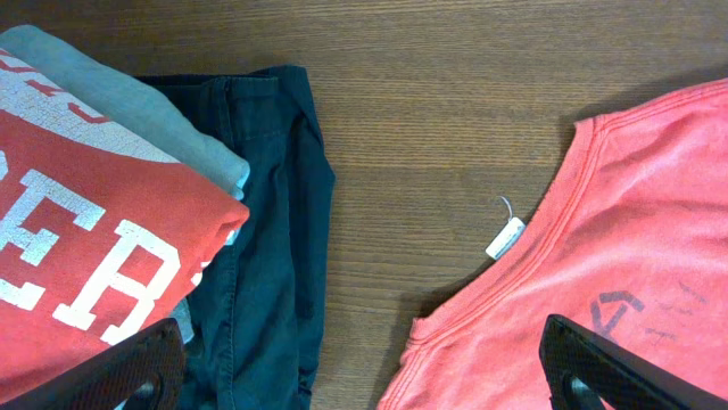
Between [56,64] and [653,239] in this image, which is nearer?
[56,64]

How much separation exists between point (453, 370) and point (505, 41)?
234mm

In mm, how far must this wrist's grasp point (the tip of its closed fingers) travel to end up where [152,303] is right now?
125

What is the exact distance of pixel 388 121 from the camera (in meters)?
0.266

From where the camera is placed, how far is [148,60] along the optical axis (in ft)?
0.931

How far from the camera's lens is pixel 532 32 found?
0.862 feet

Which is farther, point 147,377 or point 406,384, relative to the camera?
point 406,384

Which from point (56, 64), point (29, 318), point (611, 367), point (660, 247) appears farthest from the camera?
point (660, 247)

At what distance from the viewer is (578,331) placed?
0.081m

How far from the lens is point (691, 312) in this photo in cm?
23.9

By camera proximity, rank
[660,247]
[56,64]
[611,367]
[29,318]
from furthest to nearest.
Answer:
[660,247] > [56,64] > [29,318] > [611,367]

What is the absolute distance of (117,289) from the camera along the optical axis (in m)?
0.165

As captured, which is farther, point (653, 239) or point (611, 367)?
point (653, 239)

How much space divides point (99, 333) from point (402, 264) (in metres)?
0.173

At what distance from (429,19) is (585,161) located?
14.9 centimetres

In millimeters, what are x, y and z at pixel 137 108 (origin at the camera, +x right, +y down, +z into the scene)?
(-126, -53, 201)

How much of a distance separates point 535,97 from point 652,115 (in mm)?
77

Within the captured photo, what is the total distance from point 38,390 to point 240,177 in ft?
0.550

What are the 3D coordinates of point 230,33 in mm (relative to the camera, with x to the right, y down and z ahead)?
(-104, -132, 280)

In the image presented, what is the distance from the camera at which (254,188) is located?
0.771 ft

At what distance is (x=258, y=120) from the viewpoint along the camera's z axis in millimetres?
230

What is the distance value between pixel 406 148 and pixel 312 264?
0.342 ft

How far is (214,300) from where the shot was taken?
217mm

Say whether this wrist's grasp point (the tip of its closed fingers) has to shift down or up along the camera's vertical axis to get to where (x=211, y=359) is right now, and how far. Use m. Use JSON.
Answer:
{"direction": "down", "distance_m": 0.057}

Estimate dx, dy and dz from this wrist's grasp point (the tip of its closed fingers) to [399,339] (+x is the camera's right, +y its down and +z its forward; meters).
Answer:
(0.024, 0.059, 0.159)

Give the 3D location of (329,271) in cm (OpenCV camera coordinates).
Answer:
(-2.6, 4.6, 26.2)

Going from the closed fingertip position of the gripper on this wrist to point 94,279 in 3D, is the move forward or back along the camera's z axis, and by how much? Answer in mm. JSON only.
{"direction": "forward", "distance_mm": 66}
